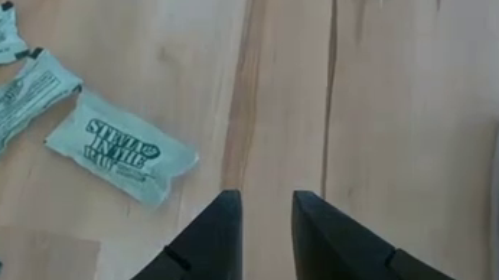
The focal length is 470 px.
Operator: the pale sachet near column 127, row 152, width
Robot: 2.9 cm
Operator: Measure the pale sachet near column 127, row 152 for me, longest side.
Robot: 5.1 cm
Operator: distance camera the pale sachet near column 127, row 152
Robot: 19.5 cm
